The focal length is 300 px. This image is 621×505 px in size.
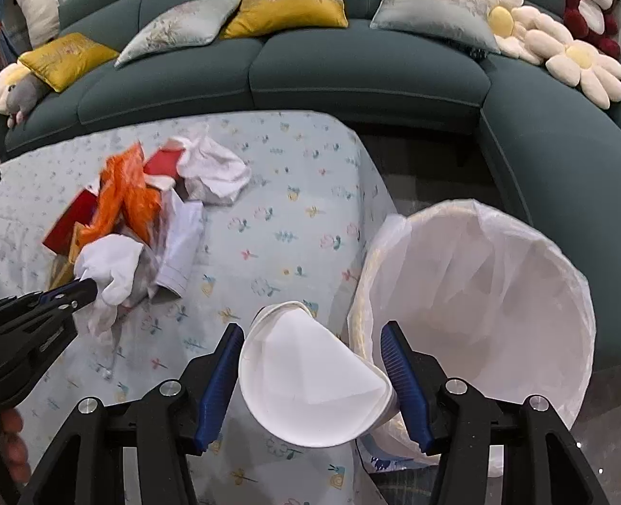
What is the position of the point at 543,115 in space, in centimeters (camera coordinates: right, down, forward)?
(58.9, -34.9, 51.9)

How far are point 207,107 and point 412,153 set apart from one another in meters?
0.73

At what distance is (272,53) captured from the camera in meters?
0.72

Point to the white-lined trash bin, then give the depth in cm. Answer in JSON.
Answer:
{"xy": [479, 299], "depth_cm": 33.6}

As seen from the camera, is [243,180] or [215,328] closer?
[215,328]

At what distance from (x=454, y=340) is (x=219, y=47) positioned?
1.00 m

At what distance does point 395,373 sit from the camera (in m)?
0.09

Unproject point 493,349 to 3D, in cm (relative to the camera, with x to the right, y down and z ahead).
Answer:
(25.4, 13.4, 34.3)

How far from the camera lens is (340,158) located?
1.160 ft

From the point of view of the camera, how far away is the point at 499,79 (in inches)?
25.47

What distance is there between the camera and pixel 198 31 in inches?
29.30

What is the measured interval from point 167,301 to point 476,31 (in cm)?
107.3

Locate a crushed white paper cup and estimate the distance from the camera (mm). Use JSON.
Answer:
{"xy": [306, 380], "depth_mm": 84}

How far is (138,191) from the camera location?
0.25 metres

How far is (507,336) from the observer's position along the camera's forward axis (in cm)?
31.6

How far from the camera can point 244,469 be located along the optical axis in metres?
0.18

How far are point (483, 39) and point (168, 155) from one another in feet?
3.17

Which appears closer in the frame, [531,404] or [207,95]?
[531,404]

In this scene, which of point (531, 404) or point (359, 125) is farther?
point (359, 125)
